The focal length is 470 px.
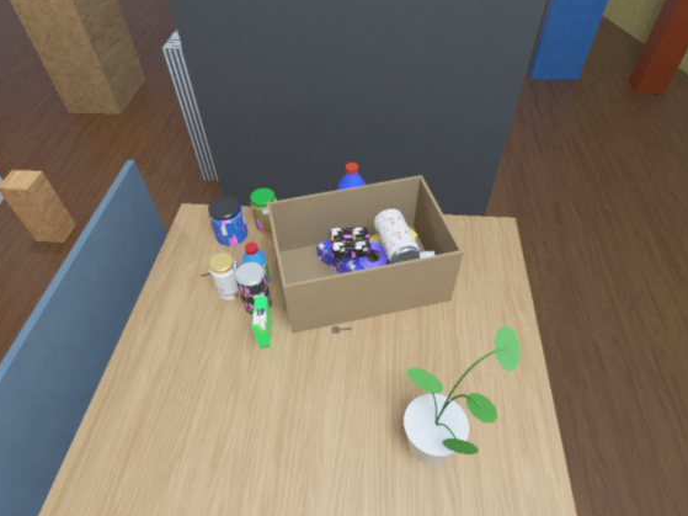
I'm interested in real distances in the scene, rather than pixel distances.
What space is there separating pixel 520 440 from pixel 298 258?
648 mm

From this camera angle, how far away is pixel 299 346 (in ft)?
3.380

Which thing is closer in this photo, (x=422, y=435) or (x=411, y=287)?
(x=422, y=435)

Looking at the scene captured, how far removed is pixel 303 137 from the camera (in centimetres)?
152.8

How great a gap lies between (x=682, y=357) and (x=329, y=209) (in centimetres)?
179.0

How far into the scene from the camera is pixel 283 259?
3.934ft

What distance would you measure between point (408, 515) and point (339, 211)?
677 millimetres

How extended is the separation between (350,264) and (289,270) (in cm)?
16.0

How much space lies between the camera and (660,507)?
1638mm

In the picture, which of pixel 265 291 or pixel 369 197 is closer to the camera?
pixel 265 291

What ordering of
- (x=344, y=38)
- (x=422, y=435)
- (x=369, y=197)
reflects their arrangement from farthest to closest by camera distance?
(x=344, y=38)
(x=369, y=197)
(x=422, y=435)

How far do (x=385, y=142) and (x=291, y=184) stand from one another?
14.90 inches

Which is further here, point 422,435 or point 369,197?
point 369,197

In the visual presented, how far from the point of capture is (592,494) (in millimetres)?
1668

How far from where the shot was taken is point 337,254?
3.465 feet

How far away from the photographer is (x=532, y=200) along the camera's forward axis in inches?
106.03

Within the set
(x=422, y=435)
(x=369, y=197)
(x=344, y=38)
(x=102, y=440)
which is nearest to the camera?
(x=422, y=435)

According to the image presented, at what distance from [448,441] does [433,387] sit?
0.085 metres

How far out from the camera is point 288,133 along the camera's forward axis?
1522 mm

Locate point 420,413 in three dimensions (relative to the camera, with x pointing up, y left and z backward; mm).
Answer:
(-274, -134, -824)

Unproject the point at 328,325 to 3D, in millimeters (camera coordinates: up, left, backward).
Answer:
(-155, 37, -1063)

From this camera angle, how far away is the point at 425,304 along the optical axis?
1093 mm

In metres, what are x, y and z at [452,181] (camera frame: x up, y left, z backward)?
(0.259, -0.367, -1.612)
